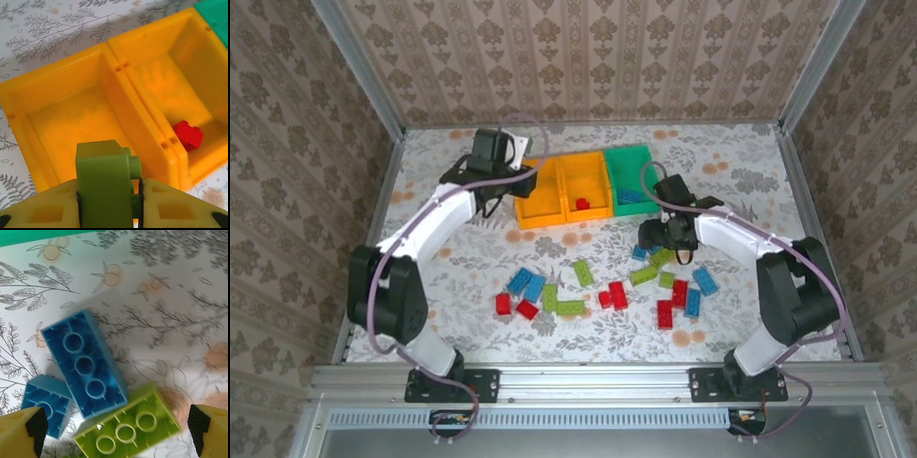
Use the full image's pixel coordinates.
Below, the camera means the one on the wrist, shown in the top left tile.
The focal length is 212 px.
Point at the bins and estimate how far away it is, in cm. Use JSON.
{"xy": [67, 118], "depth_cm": 27.0}
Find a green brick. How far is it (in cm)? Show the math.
Pixel: (100, 194)
Edge pixels: (78, 193), (131, 188)
Span in pixels = sqrt((131 - 78)**2 + (193 - 188)**2) = 53 px
Actual span ~ 2.1 cm
Depth = focal length * actual span / span in pixels = 212 * 2.1 / 53 = 8.4 cm
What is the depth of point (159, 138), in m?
0.195
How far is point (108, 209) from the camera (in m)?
0.082
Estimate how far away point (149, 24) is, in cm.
23.8
